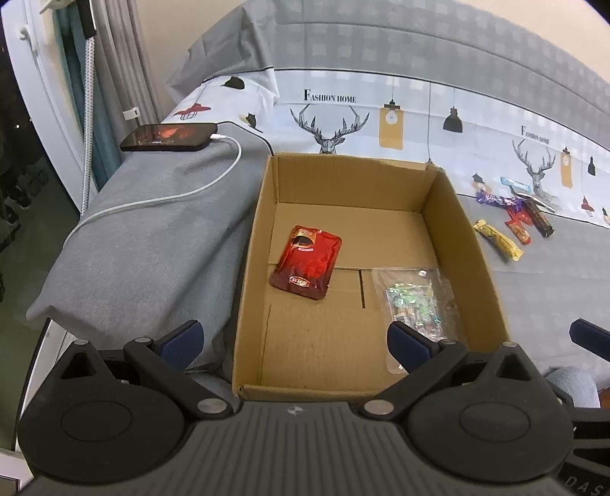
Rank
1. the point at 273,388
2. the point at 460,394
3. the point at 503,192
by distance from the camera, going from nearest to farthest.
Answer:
the point at 460,394, the point at 273,388, the point at 503,192

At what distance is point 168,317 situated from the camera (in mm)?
273

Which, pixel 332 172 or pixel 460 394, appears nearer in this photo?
pixel 460 394

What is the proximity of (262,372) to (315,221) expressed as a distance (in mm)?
259

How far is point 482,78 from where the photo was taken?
51.9 centimetres

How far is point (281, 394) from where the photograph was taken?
21.6 centimetres

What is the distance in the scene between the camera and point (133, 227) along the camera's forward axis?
0.28 m

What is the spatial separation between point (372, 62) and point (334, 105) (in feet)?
0.50

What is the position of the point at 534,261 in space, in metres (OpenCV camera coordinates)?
(0.499, 0.019, 0.444)

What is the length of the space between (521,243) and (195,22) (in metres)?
1.10

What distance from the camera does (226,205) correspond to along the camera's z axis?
1.252 ft

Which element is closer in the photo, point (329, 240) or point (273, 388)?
point (273, 388)

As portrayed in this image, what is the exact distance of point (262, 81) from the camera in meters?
0.58

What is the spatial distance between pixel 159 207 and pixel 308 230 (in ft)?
0.74

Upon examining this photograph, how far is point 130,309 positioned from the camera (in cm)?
24.1

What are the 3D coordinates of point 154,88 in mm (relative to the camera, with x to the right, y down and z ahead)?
(-528, -606, 816)

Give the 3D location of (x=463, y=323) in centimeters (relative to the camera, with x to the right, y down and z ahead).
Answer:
(22.2, 9.4, 32.7)

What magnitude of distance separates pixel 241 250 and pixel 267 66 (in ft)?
1.53

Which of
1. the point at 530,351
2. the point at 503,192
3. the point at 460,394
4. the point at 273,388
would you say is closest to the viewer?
the point at 460,394

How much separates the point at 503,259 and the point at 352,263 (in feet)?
1.06

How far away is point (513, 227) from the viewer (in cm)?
50.0

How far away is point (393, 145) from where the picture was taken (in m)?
0.65

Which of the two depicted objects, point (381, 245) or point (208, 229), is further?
point (381, 245)
